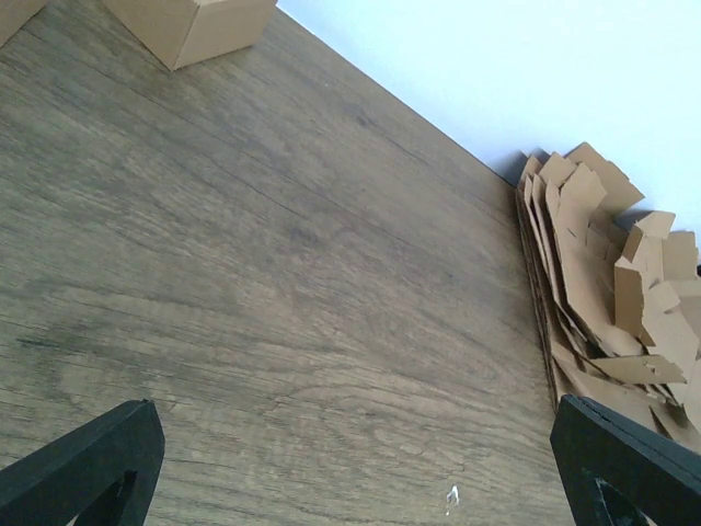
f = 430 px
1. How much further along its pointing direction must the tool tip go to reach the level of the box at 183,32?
28 centimetres ahead.
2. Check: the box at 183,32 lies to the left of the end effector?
yes
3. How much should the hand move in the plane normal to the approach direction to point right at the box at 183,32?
Go 12 centimetres to the left and 10 centimetres up.
